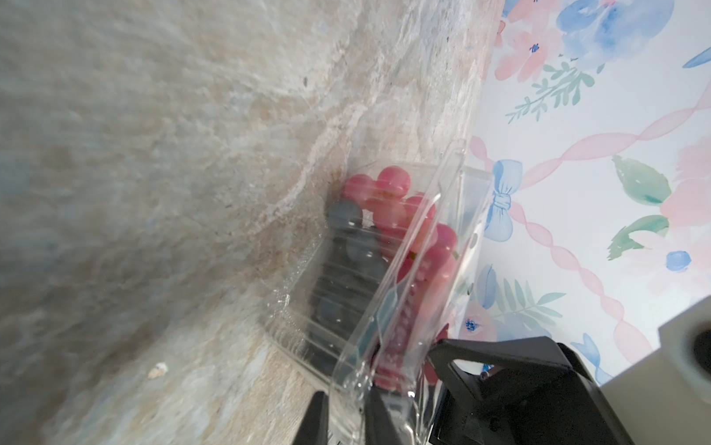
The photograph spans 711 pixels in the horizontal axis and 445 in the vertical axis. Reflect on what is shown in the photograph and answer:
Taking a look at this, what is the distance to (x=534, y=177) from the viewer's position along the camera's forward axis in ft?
1.745

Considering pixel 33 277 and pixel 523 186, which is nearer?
pixel 33 277

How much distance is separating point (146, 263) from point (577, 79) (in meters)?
0.617

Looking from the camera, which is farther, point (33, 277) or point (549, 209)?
point (549, 209)

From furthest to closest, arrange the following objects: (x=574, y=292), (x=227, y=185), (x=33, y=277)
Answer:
(x=574, y=292)
(x=227, y=185)
(x=33, y=277)

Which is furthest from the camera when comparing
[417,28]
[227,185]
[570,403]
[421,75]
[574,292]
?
[574,292]

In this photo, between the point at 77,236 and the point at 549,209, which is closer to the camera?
the point at 77,236

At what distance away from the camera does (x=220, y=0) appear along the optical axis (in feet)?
0.269

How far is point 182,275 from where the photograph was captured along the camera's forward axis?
3.55 inches

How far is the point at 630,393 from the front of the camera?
14.2cm

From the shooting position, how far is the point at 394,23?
0.566 feet

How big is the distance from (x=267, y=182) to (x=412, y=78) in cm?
15.2

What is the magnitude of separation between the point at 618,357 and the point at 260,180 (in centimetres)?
67.7

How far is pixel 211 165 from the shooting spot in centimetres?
9.1

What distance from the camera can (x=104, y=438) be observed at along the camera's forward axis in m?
0.079

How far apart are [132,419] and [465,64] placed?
1.277ft

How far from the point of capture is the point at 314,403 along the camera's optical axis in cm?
8.4

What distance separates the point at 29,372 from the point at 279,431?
0.456 feet

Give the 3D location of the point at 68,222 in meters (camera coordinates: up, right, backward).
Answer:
(0.000, -0.063, -0.063)

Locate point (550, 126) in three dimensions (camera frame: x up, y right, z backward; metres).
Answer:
(0.150, 0.326, -0.510)

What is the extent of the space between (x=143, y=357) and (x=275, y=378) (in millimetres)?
80

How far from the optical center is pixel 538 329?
1.858ft

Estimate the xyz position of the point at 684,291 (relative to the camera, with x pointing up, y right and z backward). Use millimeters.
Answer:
(-98, 502, -461)
